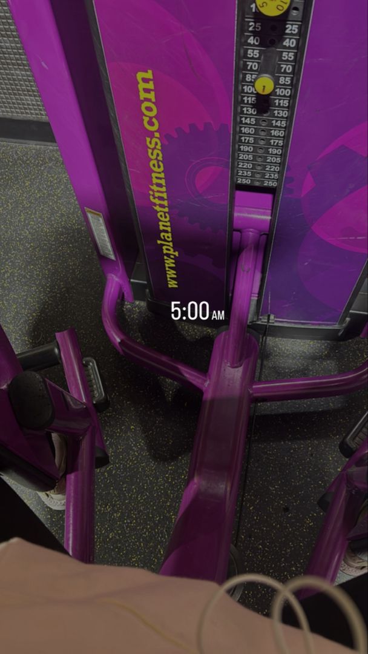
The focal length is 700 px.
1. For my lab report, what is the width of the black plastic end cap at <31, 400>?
approx. 0.07m
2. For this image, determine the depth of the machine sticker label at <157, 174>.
approx. 1.41m
